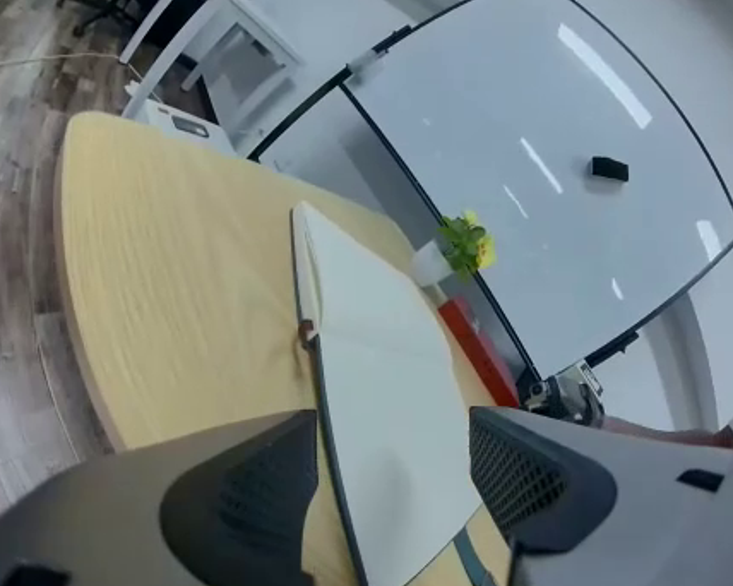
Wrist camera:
depth from camera for the spot at (199,103)
Report lengths in cm. Roughly is fine.
Answer:
149 centimetres
Let me know the depth of the spot at (459,314). Report lengths in cm. Roughly is fine.
Answer:
46 centimetres
nearer the camera? the spot at (286,348) or the spot at (418,149)
Answer:
the spot at (286,348)
